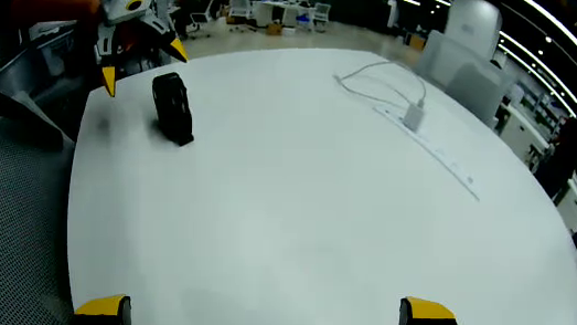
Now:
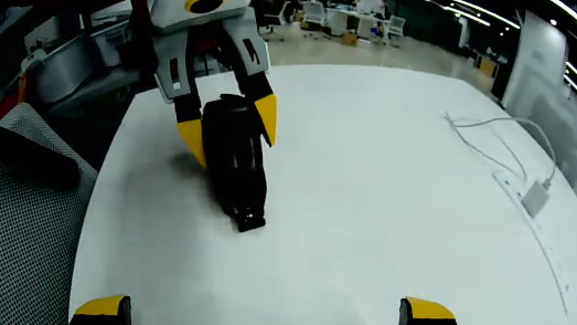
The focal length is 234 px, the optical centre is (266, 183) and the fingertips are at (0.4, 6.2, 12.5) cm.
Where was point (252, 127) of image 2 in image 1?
[181, 87]
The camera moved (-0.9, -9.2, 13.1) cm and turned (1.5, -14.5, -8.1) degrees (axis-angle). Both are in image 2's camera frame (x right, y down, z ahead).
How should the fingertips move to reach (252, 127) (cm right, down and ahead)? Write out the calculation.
Same point in image 1: (181, 87)
Lens distortion: too large to triangulate
Depth by eye ≈ 17.6 cm
Right of the camera = (x − centre x) × depth ÷ focal length = (252 − 266) × 17.6 ÷ 234 = -1.1 cm
Down from the camera = (y − centre y) × depth ÷ focal length = (127 − 183) × 17.6 ÷ 234 = -4.2 cm
Offset = (right, down, depth) − fingertips = (-1.1, -4.2, 17.6) − (0.4, 6.2, 12.5) = (-1.5, -10.4, 5.1) cm
Between the fingers? no
